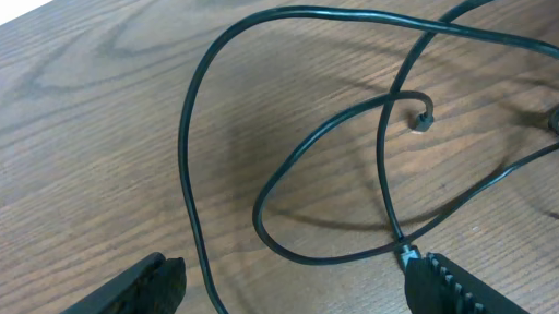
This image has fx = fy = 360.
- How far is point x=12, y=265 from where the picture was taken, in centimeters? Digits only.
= 29.1
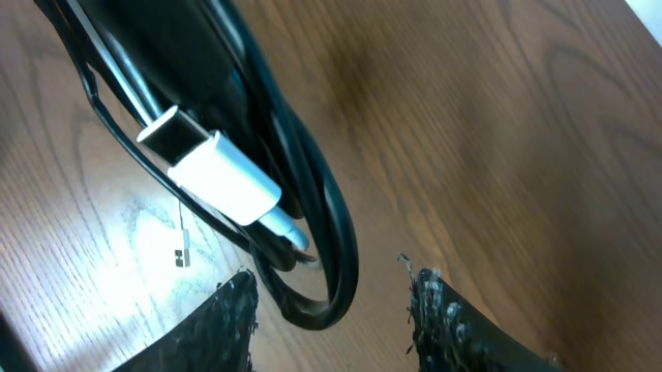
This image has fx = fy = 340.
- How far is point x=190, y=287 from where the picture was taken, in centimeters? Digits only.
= 33.6
